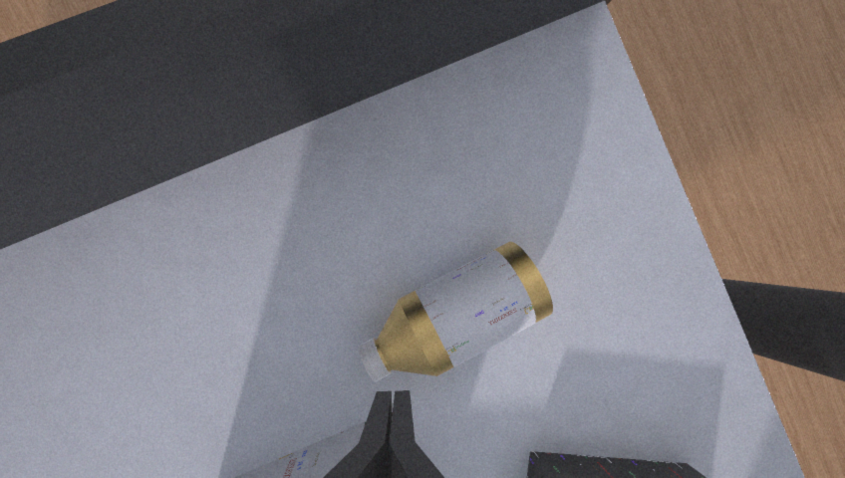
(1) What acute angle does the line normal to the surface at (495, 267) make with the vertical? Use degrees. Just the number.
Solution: 48
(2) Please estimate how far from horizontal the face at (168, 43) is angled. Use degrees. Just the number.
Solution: 90
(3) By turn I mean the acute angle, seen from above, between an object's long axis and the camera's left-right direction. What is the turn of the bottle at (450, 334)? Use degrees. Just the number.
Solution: 27
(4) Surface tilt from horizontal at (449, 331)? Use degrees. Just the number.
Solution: 2
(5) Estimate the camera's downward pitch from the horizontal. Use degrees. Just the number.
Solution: 84
